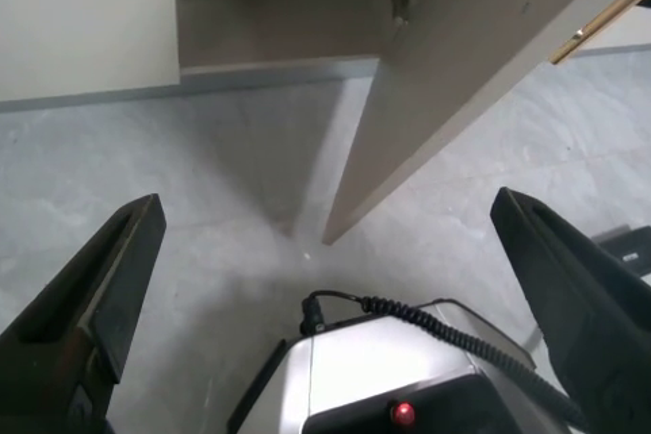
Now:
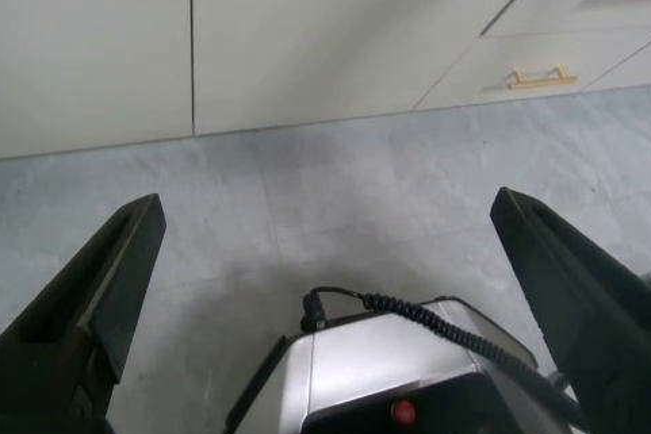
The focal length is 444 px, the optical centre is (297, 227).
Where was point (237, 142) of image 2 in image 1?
[224, 98]
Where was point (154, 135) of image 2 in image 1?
[144, 79]
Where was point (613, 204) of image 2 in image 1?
[588, 162]
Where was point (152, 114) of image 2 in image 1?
[140, 53]
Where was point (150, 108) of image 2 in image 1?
[139, 46]
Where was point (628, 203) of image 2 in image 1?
[603, 161]
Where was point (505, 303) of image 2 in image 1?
[485, 251]
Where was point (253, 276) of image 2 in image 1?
[241, 222]
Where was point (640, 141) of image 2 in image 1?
[614, 104]
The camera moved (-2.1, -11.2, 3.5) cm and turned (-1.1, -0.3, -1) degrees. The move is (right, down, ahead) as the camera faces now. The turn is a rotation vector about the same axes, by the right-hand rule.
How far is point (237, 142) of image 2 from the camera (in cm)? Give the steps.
Same point in image 1: (224, 98)
Lens distortion: small
Corrected for the turn = (224, 98) rotated by (1.1, 0.3, 1) degrees = (228, 88)
Disparity in y = 88 − 142 = -54 px
Pixels from centre = 88 − 227 = -139 px
Depth = (focal length × move down − pixels from centre × move ahead) / disparity = (444 × (-11.2) − (-139) × 3.5) / (-54) = (-4972.8 − (-486.5)) / (-54) = -4486.3 / (-54) = 83.1 cm
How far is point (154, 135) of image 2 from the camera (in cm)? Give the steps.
Same point in image 1: (144, 79)
Lens distortion: small
Corrected for the turn = (144, 79) rotated by (1.1, 0.3, 1) degrees = (148, 67)
Disparity in y = 67 − 135 = -68 px
Pixels from centre = 67 − 227 = -160 px
Depth = (focal length × move down − pixels from centre × move ahead) / disparity = (444 × (-11.2) − (-160) × 3.5) / (-68) = (-4972.8 − (-560)) / (-68) = -4412.8 / (-68) = 64.9 cm
